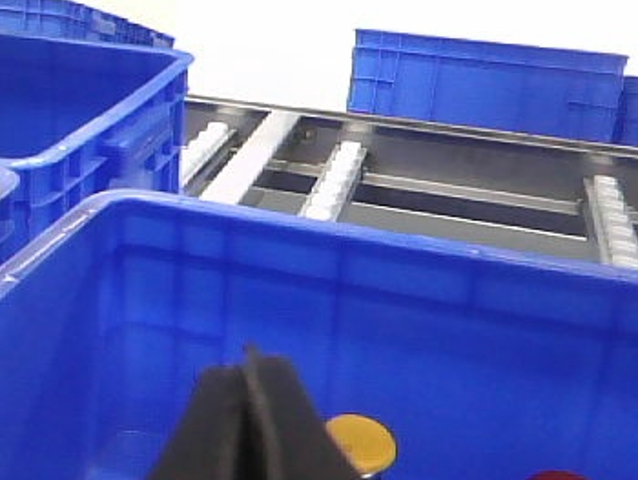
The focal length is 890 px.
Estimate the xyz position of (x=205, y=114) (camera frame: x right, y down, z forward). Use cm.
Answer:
(-14.6, -16.2, 113.2)

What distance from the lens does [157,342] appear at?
0.513 metres

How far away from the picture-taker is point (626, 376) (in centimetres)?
46.3

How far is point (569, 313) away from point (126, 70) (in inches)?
18.52

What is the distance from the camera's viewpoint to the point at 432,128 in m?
1.097

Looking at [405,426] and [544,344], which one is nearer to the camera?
[544,344]

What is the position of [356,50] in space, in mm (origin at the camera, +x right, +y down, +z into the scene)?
(54, -276, 1293)

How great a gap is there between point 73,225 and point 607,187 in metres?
0.743

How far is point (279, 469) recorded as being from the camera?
0.088 metres

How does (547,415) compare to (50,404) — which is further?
(547,415)

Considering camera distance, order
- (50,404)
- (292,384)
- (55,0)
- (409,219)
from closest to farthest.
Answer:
(292,384) < (50,404) < (409,219) < (55,0)

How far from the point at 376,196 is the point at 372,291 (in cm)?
64.1

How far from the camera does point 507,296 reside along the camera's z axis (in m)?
0.458

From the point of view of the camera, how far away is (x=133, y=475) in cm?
50.9

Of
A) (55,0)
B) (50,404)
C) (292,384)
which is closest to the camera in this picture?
(292,384)

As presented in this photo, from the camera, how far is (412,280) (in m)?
0.464

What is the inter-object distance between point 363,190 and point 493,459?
2.080ft

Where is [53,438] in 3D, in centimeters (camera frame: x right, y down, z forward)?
(-13.6, 10.1, 45.5)

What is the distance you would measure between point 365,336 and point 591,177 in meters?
0.656

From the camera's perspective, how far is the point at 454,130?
3.585 feet

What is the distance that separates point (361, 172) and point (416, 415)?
24.34 inches

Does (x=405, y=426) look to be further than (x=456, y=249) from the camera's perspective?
Yes

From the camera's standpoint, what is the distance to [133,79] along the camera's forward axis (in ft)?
2.546
